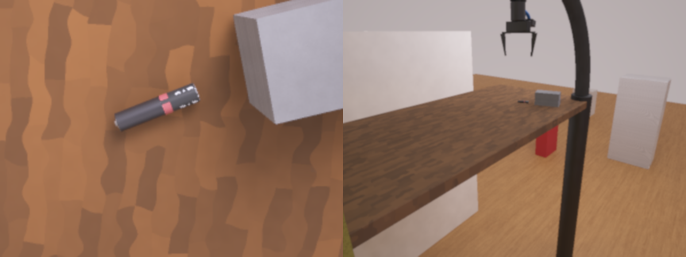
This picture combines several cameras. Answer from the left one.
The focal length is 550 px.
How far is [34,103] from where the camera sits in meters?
0.284

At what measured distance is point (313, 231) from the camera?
0.315 metres

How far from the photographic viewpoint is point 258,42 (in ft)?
0.794

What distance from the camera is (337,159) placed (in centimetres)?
30.6

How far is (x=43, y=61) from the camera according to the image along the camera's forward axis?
279mm

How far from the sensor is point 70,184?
29.6 cm

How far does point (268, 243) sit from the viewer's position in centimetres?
31.5
